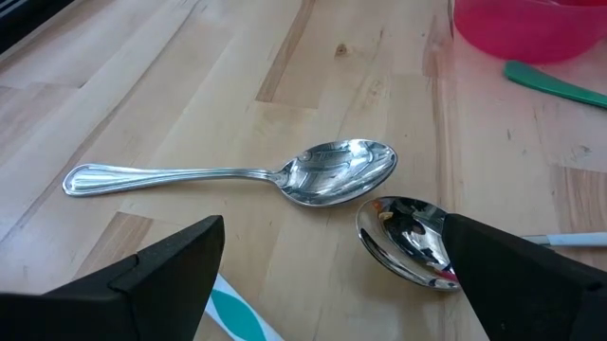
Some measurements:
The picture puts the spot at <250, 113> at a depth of 7.9 inches.
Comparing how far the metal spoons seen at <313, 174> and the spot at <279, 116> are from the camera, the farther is the spot at <279, 116>.
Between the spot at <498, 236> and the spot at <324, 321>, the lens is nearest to the spot at <498, 236>.
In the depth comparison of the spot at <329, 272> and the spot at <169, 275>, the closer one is the spot at <169, 275>.
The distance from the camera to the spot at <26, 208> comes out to 6.5 inches.
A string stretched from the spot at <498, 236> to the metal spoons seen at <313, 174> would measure 3.5 inches.
